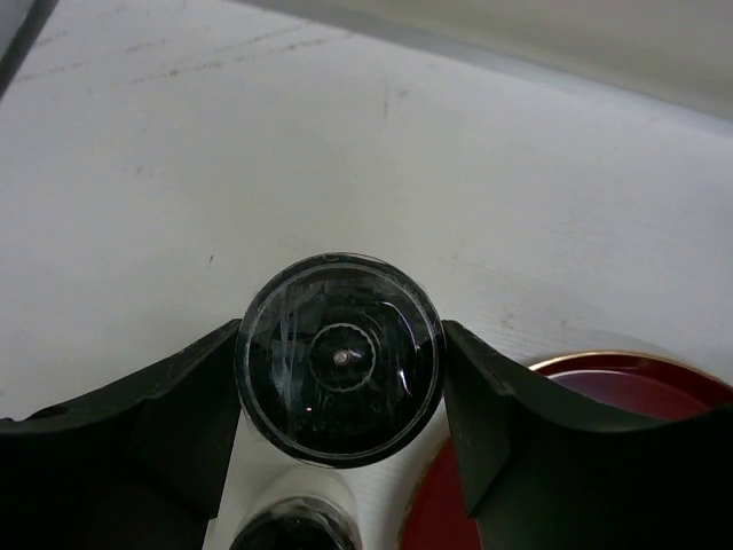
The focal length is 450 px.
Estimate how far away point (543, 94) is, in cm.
37.6
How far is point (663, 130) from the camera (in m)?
0.374
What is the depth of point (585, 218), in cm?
34.9
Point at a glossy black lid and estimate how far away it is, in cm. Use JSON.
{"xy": [341, 344], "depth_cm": 13.1}
